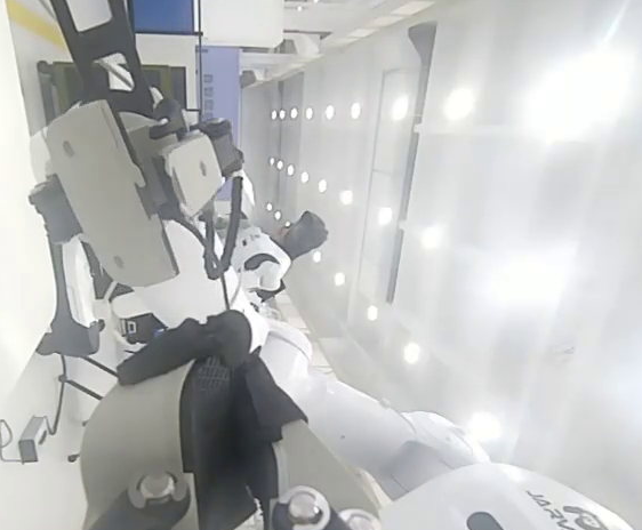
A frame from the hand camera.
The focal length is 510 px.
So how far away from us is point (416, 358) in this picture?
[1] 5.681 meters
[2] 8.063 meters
[1]
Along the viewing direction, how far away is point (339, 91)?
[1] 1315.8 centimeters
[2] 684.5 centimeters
[2]
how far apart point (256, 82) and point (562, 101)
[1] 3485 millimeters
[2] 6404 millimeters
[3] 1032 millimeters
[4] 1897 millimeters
[1]
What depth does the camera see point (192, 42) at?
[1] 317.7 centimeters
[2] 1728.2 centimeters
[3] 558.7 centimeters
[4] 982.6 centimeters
[3]
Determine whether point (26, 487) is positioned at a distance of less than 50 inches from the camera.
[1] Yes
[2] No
[2]
